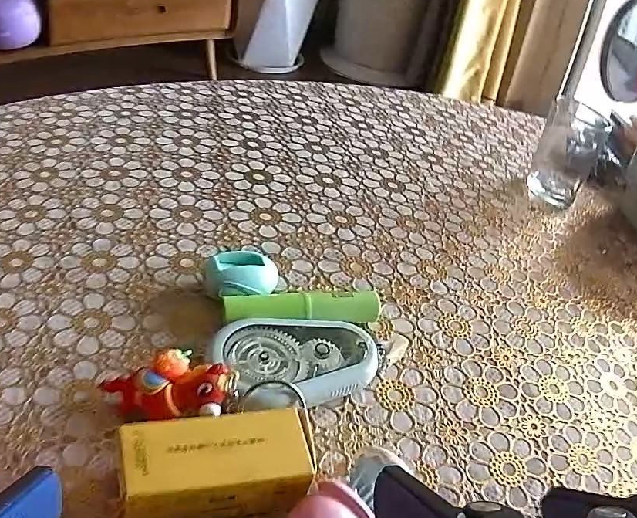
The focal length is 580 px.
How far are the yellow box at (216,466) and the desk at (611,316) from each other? 29.1 centimeters
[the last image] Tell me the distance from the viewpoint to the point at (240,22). 159.8 centimeters
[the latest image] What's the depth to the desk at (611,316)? 35.6 centimeters
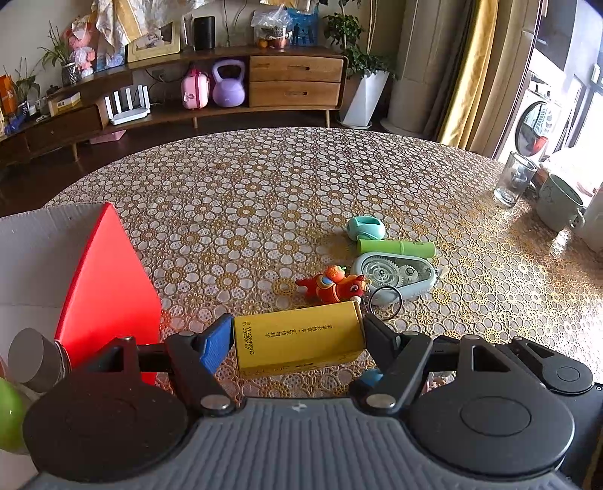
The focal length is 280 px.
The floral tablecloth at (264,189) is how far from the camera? 32.3 centimeters
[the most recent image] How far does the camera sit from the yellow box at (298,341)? 13.0 centimeters
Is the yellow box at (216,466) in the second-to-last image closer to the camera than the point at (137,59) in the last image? Yes
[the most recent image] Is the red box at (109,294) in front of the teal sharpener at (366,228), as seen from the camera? Yes
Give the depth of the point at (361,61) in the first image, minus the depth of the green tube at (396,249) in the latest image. 153.8 centimeters
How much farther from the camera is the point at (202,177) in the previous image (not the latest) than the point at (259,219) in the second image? 9.1 centimeters
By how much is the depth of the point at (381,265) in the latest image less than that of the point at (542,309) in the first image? 10.5 centimeters
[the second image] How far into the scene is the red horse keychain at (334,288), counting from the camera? 21.3 centimeters
